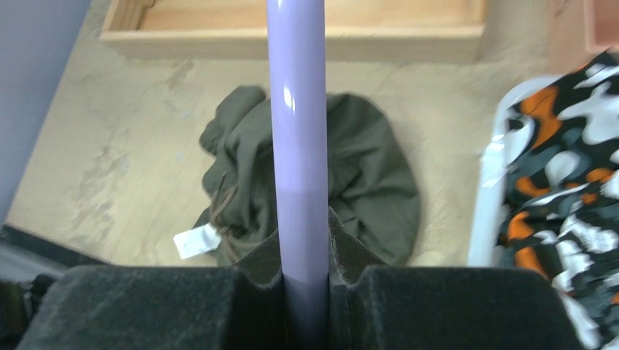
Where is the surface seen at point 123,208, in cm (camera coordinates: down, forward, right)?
(4.3, 48.6, -29.7)

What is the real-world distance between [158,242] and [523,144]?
45.4 cm

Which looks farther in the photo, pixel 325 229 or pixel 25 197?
pixel 25 197

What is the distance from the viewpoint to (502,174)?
24.2cm

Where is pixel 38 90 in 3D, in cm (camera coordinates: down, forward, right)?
(-17.7, 61.2, -54.2)

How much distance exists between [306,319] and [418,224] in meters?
0.291

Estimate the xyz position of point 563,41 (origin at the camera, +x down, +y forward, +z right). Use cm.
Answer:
(-13.9, 31.3, 24.8)

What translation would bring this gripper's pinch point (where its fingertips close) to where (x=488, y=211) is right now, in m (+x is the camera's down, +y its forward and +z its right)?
(0.008, 0.091, 0.134)

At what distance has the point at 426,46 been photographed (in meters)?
0.361

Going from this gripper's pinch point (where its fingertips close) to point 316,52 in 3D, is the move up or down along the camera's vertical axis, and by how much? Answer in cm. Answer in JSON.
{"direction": "up", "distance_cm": 4.0}

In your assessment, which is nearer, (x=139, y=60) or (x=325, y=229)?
(x=325, y=229)

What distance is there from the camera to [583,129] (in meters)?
0.234

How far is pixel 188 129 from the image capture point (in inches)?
18.90

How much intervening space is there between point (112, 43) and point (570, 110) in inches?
24.39

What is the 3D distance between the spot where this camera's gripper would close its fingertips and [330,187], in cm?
18.3

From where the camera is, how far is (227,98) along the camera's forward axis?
35.4 cm

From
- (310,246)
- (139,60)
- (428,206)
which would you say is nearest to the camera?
(310,246)

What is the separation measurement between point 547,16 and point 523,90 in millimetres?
188

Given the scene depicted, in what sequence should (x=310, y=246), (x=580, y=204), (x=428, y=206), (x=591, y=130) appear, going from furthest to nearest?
(x=428, y=206), (x=591, y=130), (x=580, y=204), (x=310, y=246)

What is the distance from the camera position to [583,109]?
0.736 feet

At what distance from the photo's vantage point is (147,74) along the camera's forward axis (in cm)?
53.4

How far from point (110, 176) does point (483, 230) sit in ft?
1.754

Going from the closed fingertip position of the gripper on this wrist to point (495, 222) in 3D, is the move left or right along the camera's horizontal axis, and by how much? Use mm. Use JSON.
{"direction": "right", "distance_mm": 138}

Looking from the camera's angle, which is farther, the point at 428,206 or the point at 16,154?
the point at 16,154

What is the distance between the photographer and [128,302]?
1.26 inches

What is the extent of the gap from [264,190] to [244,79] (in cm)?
24.8

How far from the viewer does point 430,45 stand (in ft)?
1.176
